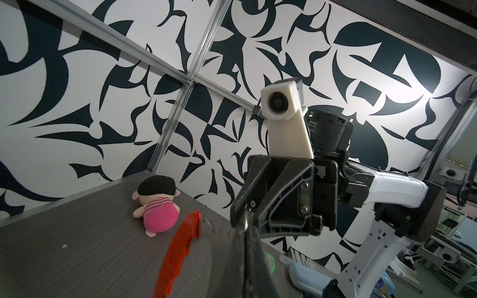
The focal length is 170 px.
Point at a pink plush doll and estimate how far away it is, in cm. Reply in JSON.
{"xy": [156, 191], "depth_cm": 52.8}
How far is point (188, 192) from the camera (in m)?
0.804
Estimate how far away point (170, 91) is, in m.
0.684
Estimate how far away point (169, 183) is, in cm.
56.4
